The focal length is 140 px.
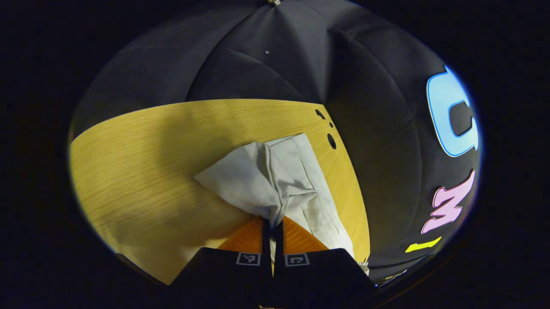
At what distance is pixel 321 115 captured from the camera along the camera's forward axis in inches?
14.46

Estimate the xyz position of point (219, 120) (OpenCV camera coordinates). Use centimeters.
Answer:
(-5.8, -4.3, 13.1)

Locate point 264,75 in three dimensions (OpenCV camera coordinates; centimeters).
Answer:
(-3.4, -29.5, 36.7)

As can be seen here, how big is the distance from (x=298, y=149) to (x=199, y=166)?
0.497 feet

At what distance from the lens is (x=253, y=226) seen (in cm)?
10.1

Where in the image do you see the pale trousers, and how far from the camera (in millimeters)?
(279, 180), 148 millimeters

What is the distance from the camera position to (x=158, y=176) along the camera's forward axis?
0.07m

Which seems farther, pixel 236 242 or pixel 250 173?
pixel 250 173

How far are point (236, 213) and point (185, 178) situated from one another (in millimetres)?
57

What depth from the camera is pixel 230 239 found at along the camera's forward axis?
0.08 metres

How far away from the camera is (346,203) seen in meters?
0.31

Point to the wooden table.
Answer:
(142,163)

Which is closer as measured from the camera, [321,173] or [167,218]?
[167,218]

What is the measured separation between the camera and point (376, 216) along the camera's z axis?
44.0cm

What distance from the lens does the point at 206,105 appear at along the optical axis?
125 millimetres

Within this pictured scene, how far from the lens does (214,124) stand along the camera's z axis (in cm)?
12.6

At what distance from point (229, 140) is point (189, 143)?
41 millimetres

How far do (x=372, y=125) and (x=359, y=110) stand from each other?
0.214 ft
